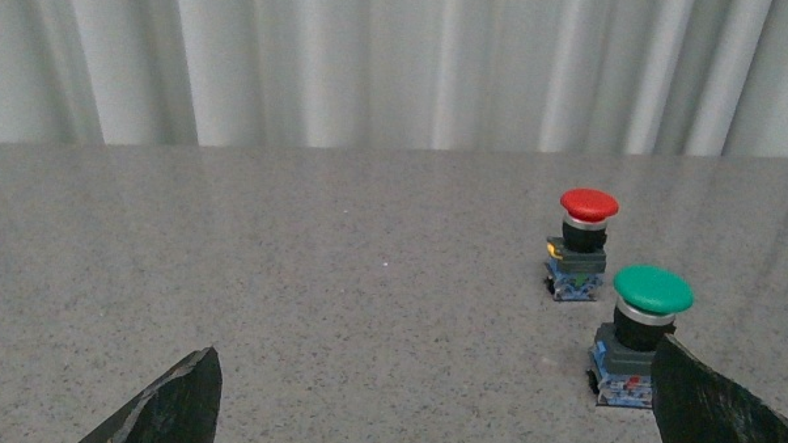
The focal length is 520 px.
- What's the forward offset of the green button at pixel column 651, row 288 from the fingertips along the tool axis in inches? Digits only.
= 5.5
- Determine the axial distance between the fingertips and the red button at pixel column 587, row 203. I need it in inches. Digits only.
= 9.7
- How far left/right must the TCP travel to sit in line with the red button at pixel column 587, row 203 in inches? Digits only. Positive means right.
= 5.2
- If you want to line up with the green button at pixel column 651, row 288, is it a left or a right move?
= right
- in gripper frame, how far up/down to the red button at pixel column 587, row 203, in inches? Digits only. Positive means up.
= -3.2
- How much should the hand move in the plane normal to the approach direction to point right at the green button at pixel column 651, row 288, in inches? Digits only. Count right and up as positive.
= (5.1, -3.1)
